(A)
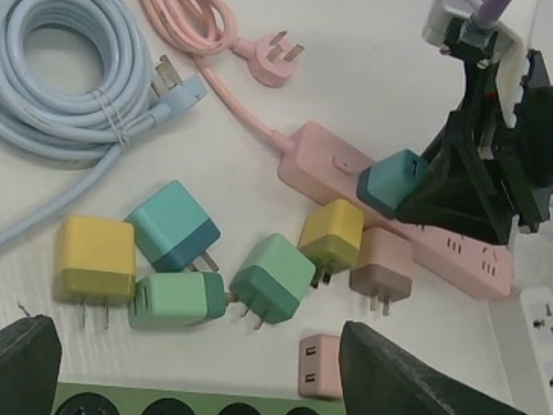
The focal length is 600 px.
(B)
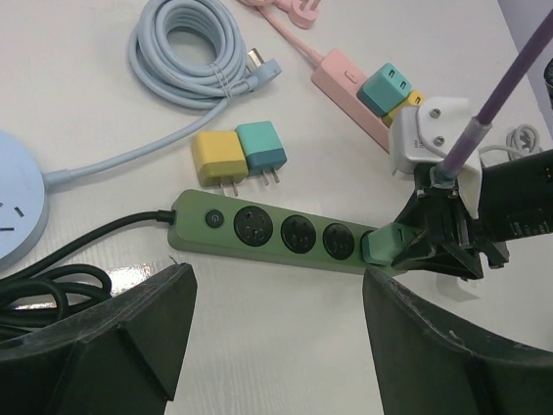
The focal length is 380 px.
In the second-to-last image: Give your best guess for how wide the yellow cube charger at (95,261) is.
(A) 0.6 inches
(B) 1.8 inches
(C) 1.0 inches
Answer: B
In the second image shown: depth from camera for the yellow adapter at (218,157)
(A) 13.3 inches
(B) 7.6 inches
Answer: A
